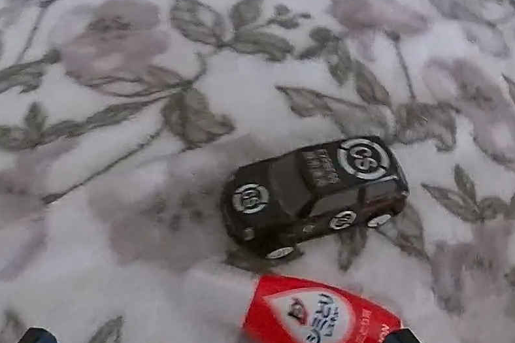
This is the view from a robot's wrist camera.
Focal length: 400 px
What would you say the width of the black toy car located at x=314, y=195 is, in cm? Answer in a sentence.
Measured across, the black toy car located at x=314, y=195 comes to 3.4 cm.
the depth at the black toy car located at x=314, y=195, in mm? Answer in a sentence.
The black toy car located at x=314, y=195 has a depth from the camera of 133 mm.
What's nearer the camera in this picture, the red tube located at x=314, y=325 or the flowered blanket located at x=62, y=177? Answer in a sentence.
Checking the red tube located at x=314, y=325 against the flowered blanket located at x=62, y=177, the one with less depth is the red tube.
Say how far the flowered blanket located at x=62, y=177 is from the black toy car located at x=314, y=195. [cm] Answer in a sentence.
Going straight from the flowered blanket located at x=62, y=177 to the black toy car located at x=314, y=195 covers 10.2 cm.
